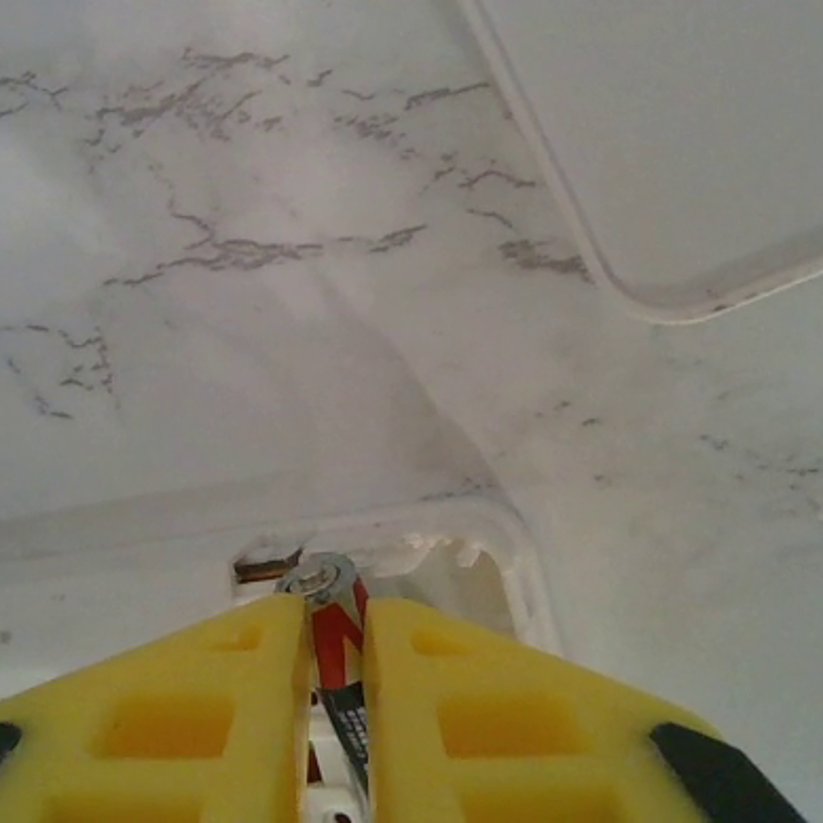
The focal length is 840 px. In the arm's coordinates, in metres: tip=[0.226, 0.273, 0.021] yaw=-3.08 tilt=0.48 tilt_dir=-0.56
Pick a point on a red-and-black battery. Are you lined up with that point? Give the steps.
Red-and-black battery: pixel (335, 644)
Spot straight below the gripper: (346, 634)
Error right in the image ≈ -0.001 m
Error up in the image ≈ -0.001 m
Image right, in the arm's axes = (cos(yaw), sin(yaw)) = (cos(-3.08), sin(-3.08)) = (-0.998, -0.062)
Image up, in the arm's axes = (-sin(yaw), cos(yaw)) = (0.062, -0.998)
Move = error right * image right + error up * image up = -0.001 * (-0.998, -0.062) + (-0.001) * (0.062, -0.998) = (0.001, 0.001) m
New position = tip + move = (0.226, 0.273) + (0.001, 0.001) = (0.227, 0.274) m
Distance to move = sqrt(0.001^2 + 0.001^2) = 0.001 m
Lined up (within 0.02 m)? 0.001 < 0.02, so yes
